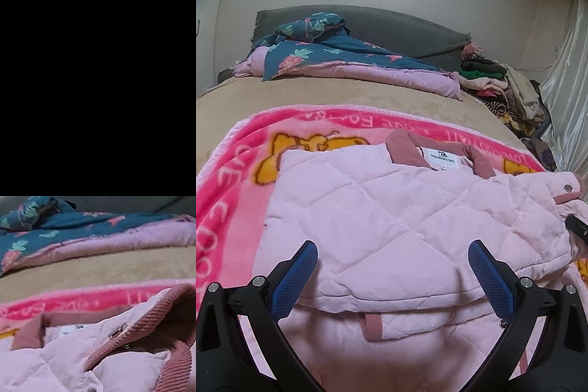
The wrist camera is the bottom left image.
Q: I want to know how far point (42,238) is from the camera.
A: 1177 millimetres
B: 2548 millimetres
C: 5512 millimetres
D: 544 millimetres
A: A
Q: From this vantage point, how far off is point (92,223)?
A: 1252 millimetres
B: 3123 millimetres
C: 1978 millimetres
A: A
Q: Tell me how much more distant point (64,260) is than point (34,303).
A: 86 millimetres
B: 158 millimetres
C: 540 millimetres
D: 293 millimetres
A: C
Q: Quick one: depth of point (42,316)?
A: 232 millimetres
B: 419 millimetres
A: B
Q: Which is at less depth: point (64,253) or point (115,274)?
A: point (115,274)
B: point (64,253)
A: A
